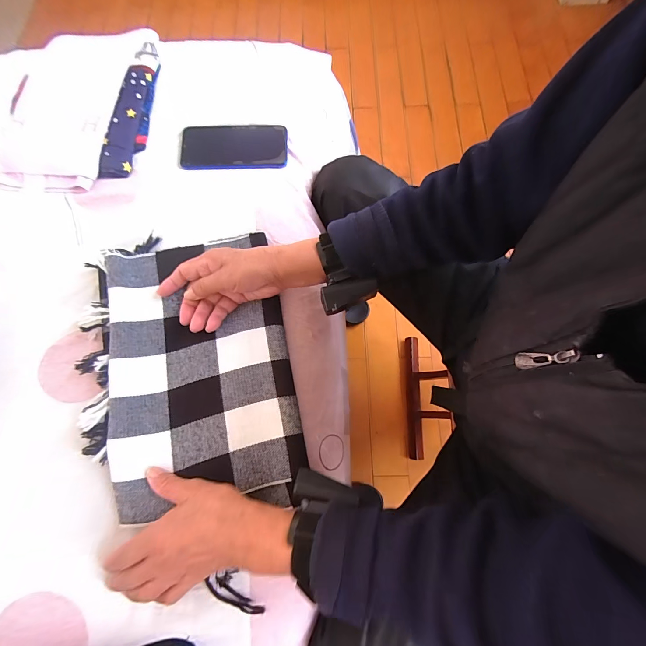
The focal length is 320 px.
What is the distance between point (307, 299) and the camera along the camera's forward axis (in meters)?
0.459

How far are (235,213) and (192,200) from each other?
72 mm

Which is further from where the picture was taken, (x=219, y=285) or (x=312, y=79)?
(x=312, y=79)

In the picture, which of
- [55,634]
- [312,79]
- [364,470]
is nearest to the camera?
[55,634]

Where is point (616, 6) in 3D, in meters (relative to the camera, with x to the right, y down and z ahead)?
(1.025, -1.104, 1.124)

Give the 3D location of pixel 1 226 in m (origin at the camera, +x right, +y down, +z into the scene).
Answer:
(-0.489, -0.146, 0.489)

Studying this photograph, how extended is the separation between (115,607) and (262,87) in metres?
0.860

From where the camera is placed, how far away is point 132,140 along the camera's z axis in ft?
1.650

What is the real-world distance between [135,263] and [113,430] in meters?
0.211

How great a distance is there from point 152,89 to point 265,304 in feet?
1.428

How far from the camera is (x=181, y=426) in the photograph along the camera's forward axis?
1.236 feet

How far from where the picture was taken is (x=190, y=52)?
1.983 ft

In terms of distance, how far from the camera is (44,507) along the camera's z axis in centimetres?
36.6

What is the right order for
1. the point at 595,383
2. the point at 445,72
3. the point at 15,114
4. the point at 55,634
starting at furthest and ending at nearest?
the point at 445,72
the point at 15,114
the point at 55,634
the point at 595,383

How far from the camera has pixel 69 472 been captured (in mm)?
377

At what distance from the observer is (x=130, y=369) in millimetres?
386

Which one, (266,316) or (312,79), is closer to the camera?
(266,316)

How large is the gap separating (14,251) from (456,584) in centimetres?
67.3

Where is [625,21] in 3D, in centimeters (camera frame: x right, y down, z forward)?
(19.4, -19.4, 20.7)

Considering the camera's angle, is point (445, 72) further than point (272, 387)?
Yes

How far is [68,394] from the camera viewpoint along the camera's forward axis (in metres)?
0.405

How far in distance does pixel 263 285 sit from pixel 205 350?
0.364 feet

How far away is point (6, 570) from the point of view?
0.348 metres
